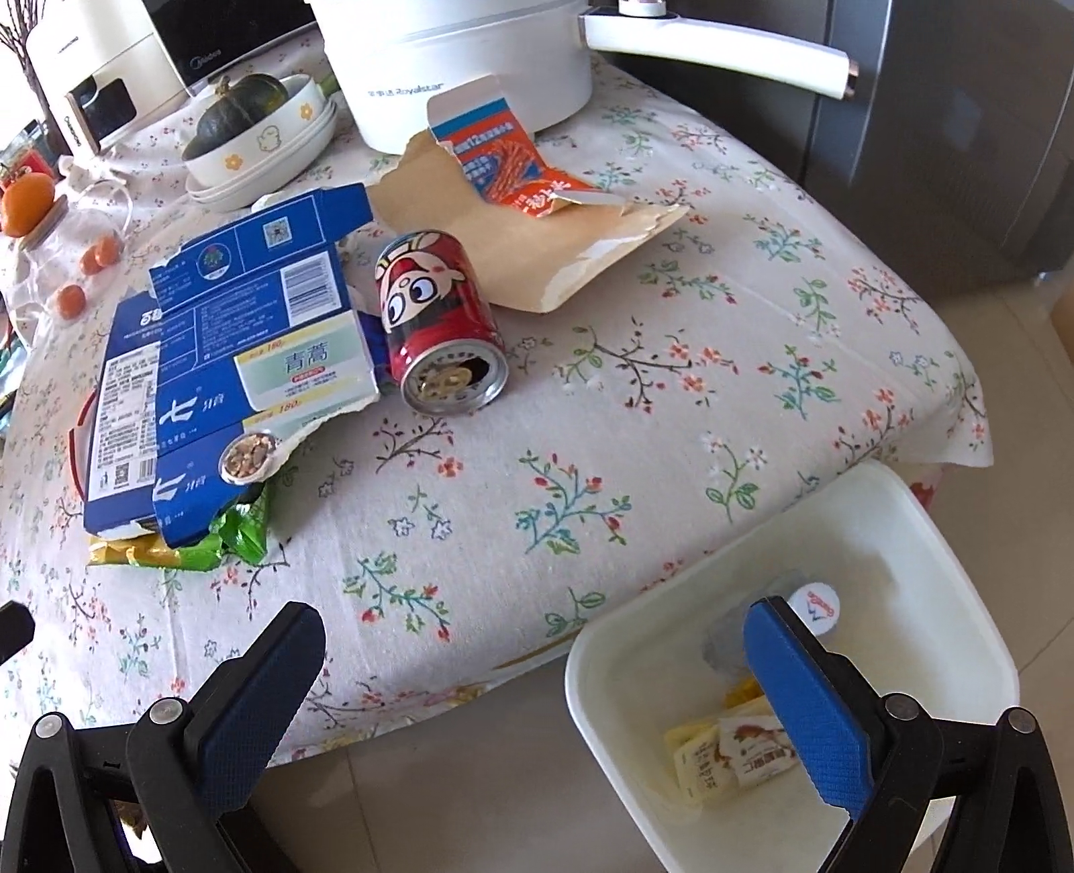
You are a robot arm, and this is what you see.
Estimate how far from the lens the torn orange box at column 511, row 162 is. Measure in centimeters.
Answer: roughly 29.3 cm
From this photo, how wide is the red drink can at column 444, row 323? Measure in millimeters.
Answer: roughly 47 mm
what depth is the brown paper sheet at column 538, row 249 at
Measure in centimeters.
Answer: roughly 26.5 cm
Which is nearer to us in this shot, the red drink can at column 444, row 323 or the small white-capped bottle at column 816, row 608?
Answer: the red drink can
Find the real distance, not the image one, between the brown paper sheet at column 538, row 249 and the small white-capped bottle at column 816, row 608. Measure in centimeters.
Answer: roughly 27.3 cm
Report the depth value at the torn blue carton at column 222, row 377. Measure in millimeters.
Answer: roughly 196 mm
